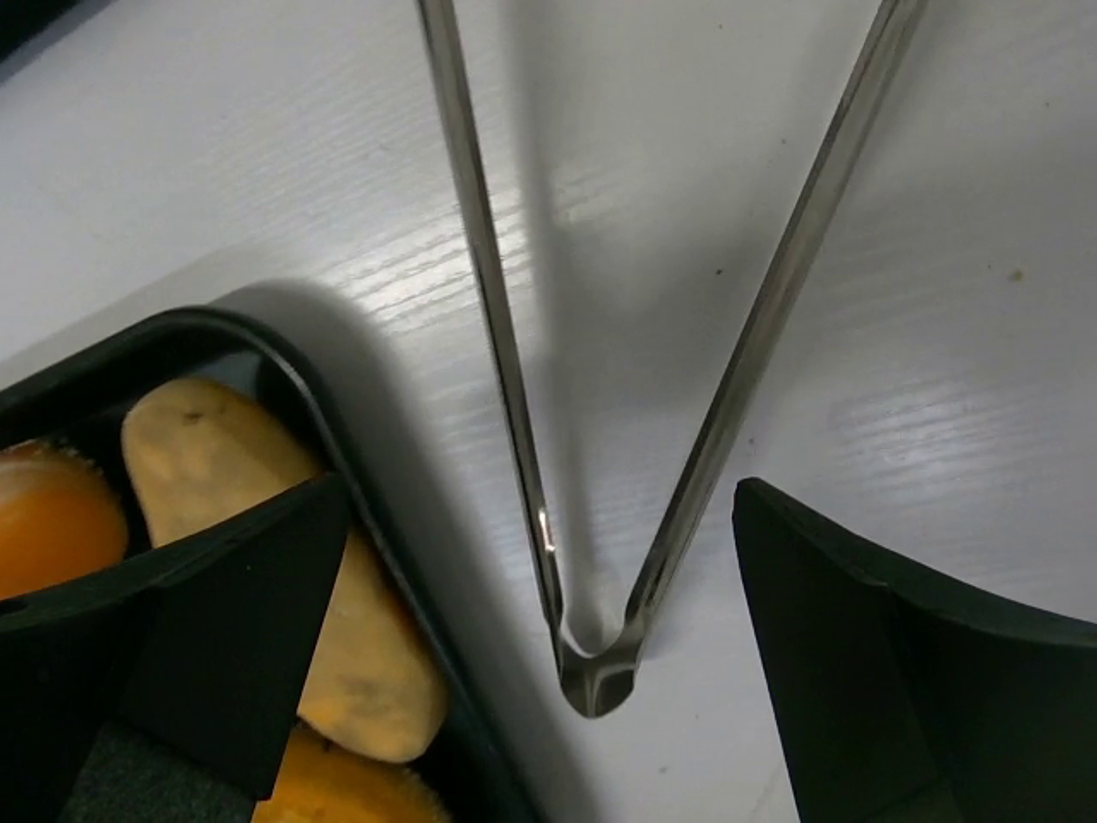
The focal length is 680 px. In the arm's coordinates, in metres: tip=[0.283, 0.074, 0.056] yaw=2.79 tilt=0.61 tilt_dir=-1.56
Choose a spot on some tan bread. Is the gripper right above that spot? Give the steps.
Tan bread: pixel (208, 453)
Going straight down, the gripper lands at: (580, 430)
Offset right in the image ≈ -0.087 m
Offset up in the image ≈ 0.001 m
Image right, in the arm's axes = (cos(yaw), sin(yaw)) = (cos(2.79), sin(2.79)) = (-0.939, 0.344)
Image up, in the arm's axes = (-sin(yaw), cos(yaw)) = (-0.344, -0.939)
Move = offset right × image right + offset up × image up = -0.087 × (-0.939, 0.344) + 0.001 × (-0.344, -0.939) = (0.081, -0.031) m
Goal = tip + move = (0.283, 0.074) + (0.081, -0.031) = (0.364, 0.043) m
Length of the move = √(0.081² + (-0.031)²) = 0.087 m
Lined up (within 0.02 m)? 0.087 ≥ 0.02, so no
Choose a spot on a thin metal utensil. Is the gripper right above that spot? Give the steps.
Thin metal utensil: pixel (595, 684)
Going straight down, the gripper lands at: (580, 430)
Offset right in the image ≈ 0.007 m
Offset up in the image ≈ -0.080 m
Image right, in the arm's axes = (cos(yaw), sin(yaw)) = (cos(2.79), sin(2.79)) = (-0.939, 0.344)
Image up, in the arm's axes = (-sin(yaw), cos(yaw)) = (-0.344, -0.939)
Move = offset right × image right + offset up × image up = 0.007 × (-0.939, 0.344) + (-0.080) × (-0.344, -0.939) = (0.021, 0.078) m
Goal = tip + move = (0.283, 0.074) + (0.021, 0.078) = (0.304, 0.152) m
Length of the move = √(0.021² + 0.078²) = 0.081 m
Lined up (within 0.02 m)? 0.081 ≥ 0.02, so no
